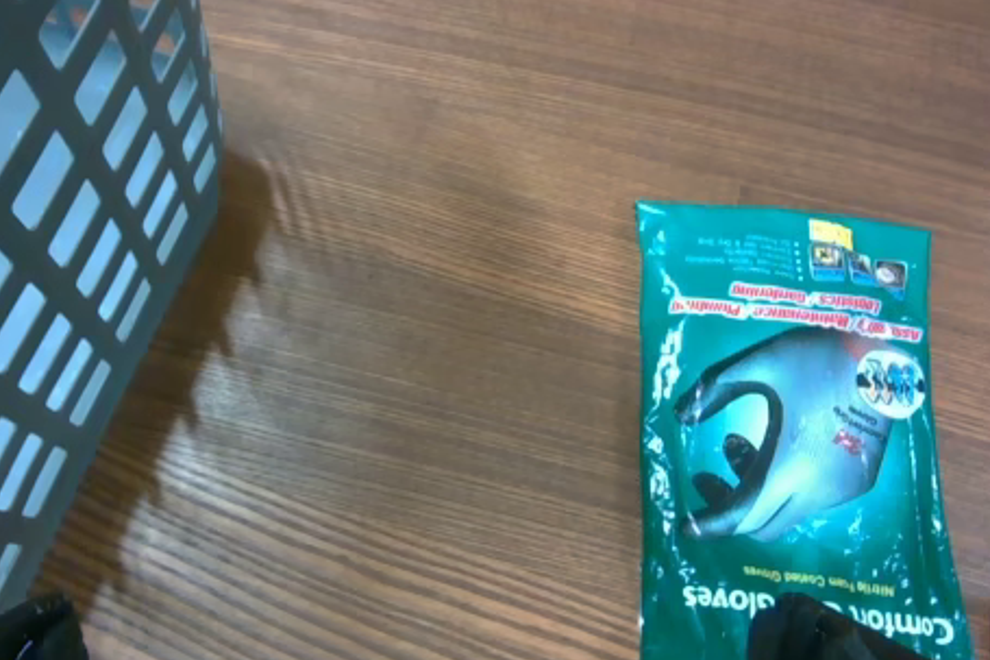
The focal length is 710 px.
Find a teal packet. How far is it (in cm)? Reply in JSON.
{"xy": [790, 458], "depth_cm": 29.8}
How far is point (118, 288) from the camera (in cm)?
25.5
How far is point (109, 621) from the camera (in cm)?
28.9
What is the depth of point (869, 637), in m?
0.078
